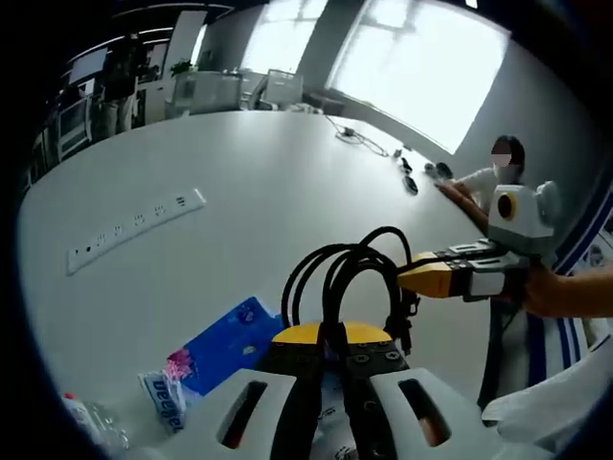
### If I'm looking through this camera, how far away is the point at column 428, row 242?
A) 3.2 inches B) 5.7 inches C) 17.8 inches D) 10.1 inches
C)

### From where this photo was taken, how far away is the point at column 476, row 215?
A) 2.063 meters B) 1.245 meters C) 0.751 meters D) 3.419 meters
C)

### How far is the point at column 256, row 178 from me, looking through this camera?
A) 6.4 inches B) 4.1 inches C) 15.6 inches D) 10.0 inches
C)

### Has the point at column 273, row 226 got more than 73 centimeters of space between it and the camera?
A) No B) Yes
A)

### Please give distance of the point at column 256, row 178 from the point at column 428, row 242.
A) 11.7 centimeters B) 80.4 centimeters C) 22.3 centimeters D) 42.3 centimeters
D)

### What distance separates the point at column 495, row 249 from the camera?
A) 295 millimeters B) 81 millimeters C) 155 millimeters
C)

